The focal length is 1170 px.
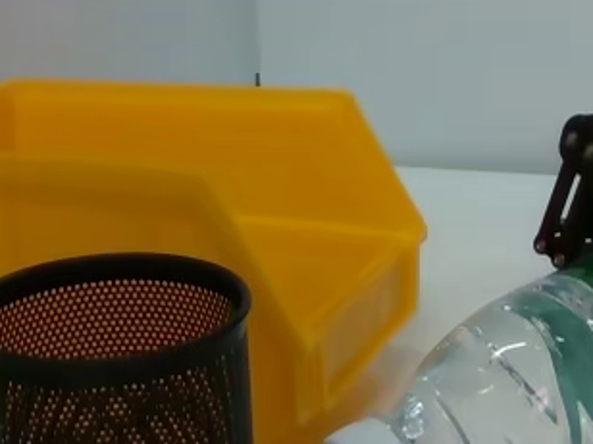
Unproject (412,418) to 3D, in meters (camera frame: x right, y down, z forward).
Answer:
(0.033, 0.056, 0.341)

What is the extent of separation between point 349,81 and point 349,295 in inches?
17.24

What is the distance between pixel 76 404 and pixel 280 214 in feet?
0.812

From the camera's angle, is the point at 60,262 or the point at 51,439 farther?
the point at 60,262

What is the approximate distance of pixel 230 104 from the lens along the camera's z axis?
0.527 meters

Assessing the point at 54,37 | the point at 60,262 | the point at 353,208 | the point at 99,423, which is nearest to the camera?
the point at 99,423

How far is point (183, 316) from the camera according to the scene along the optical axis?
0.359 meters

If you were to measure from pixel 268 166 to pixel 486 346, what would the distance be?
0.661 feet

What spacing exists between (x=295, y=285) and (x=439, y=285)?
0.123 meters

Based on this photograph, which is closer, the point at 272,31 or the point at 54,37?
the point at 54,37

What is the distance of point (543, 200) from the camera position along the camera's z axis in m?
0.760

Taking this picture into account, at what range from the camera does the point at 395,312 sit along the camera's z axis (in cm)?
49.3

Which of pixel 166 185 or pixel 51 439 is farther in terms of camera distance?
pixel 166 185

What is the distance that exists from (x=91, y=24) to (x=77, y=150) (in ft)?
0.423

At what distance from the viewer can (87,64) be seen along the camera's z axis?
0.665 meters

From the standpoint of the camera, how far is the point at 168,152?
545 millimetres

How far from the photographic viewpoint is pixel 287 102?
20.33 inches

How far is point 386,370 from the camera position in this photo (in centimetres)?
52.2

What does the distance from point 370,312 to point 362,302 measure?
0.034 feet

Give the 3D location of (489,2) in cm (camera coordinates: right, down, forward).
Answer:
(13.0, -14.9, 80.8)

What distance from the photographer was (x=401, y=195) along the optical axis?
50.9cm

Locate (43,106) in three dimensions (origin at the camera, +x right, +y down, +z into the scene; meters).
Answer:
(-0.124, -0.057, 0.564)

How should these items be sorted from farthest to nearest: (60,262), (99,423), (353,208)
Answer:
(353,208) > (60,262) > (99,423)
